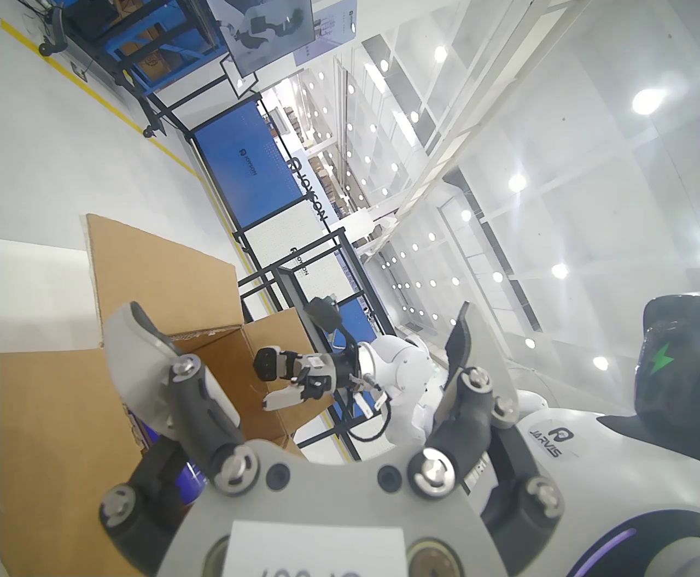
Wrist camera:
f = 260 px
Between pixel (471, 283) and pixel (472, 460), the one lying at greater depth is pixel (471, 283).
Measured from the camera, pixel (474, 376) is 8 cm away.
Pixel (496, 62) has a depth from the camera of 375 cm.
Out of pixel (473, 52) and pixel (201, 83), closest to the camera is pixel (201, 83).
